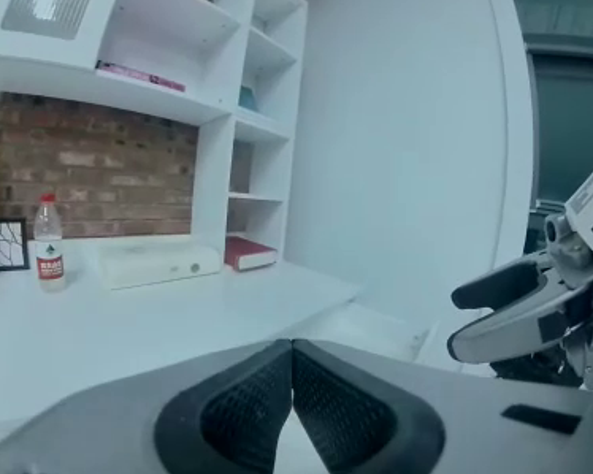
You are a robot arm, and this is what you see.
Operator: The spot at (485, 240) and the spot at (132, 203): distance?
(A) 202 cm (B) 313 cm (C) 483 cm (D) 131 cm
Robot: D
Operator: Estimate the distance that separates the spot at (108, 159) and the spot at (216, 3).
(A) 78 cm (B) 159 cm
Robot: A
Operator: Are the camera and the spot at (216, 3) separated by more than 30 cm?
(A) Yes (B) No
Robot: A
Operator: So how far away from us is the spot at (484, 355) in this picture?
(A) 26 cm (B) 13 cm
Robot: B
